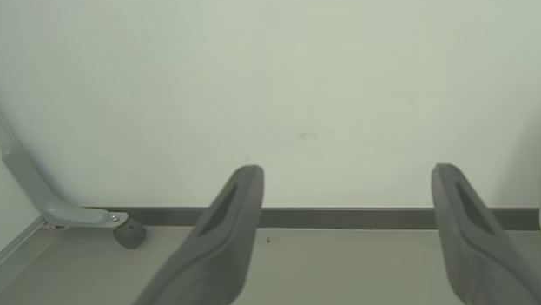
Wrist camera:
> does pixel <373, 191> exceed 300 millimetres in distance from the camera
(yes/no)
Yes.
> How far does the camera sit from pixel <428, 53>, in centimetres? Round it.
Approx. 57 centimetres.
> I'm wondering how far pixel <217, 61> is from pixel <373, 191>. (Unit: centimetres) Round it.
Approx. 33 centimetres.
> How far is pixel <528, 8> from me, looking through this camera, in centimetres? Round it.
Approx. 48 centimetres.
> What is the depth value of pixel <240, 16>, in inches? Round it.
Approx. 26 inches.
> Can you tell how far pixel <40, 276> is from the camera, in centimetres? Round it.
Approx. 97 centimetres.
